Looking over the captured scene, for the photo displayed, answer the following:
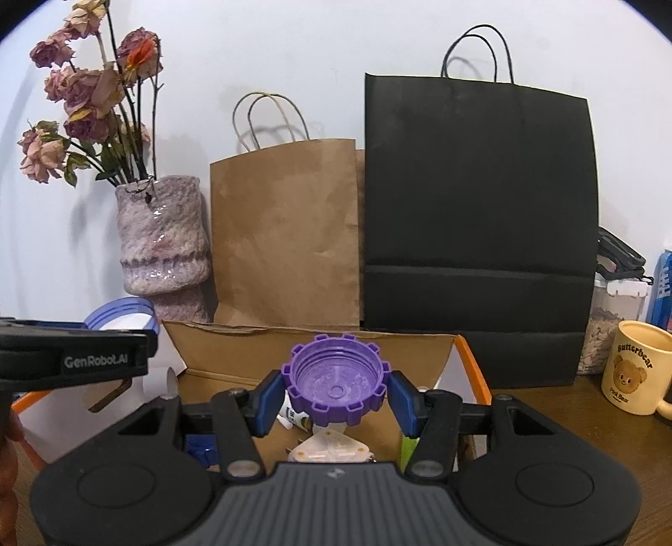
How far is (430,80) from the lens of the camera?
0.24 m

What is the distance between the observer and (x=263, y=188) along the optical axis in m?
0.35

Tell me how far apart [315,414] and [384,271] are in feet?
0.64

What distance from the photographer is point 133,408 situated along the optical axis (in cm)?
25.2

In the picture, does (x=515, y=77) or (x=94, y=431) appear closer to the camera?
(x=94, y=431)

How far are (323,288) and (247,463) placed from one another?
299 millimetres

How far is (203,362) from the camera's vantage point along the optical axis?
33.6cm

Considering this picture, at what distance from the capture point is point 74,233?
1.676 feet

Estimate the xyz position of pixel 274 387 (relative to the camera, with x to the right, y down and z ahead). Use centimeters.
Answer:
(-2.6, 3.4, 12.2)

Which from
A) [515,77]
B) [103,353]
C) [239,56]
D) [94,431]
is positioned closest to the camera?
[103,353]

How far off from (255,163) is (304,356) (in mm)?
297

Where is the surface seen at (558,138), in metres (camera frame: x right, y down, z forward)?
(0.223, -0.166, 0.223)

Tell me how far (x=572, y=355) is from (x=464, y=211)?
204mm

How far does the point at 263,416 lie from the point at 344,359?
0.218ft

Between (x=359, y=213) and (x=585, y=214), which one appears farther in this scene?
(x=359, y=213)

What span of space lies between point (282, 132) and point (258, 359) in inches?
11.98

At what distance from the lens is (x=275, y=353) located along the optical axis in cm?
31.3

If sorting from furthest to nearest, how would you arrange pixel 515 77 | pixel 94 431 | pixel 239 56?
pixel 239 56 → pixel 515 77 → pixel 94 431

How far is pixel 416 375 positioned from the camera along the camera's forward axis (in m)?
0.29

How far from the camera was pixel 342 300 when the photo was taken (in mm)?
354

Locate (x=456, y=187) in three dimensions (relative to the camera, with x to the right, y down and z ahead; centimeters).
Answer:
(11.3, -11.0, 26.6)

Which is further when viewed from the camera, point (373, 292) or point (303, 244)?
point (303, 244)

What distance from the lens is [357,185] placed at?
33.7 cm
